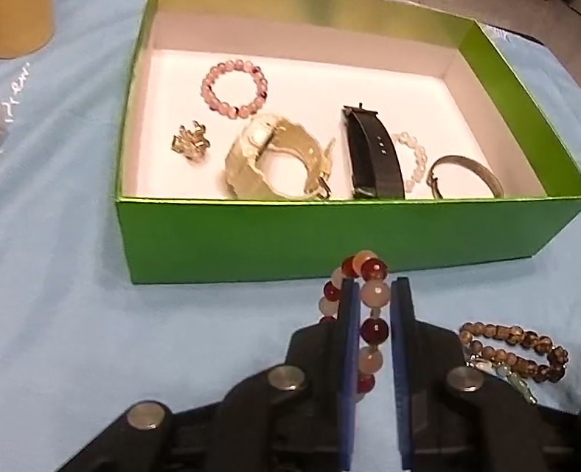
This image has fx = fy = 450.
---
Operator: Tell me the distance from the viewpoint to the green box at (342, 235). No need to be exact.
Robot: approx. 22 cm
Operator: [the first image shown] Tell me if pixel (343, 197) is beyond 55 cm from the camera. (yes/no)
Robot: no
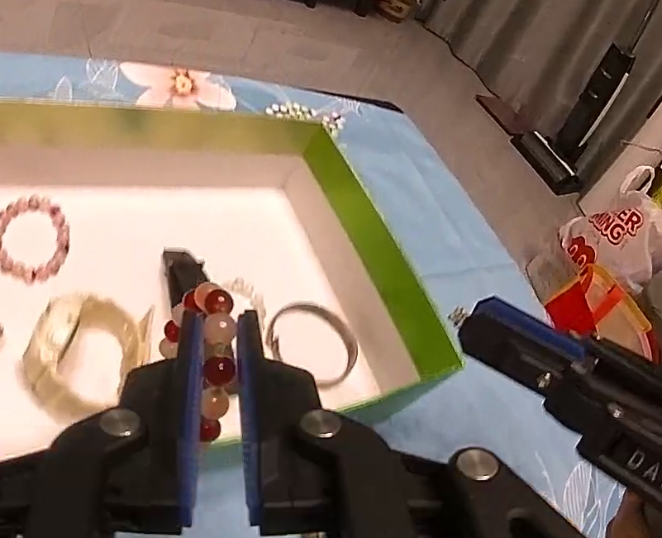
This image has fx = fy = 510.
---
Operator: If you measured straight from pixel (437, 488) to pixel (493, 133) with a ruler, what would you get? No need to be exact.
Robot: approx. 216 cm
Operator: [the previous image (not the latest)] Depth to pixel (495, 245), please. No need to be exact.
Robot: approx. 26 cm
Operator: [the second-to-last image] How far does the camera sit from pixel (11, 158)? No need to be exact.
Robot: approx. 25 cm
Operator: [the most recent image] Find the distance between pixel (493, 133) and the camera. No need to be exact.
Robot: approx. 204 cm
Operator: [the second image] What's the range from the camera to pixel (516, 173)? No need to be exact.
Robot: approx. 189 cm
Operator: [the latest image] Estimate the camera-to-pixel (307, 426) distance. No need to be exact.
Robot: approx. 8 cm
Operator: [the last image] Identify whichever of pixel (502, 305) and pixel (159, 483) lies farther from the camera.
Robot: pixel (502, 305)
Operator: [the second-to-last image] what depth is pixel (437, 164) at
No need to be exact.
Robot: approx. 33 cm
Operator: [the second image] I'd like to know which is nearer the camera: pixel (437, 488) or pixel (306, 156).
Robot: pixel (437, 488)
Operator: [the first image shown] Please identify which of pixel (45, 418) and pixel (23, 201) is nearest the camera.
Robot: pixel (45, 418)
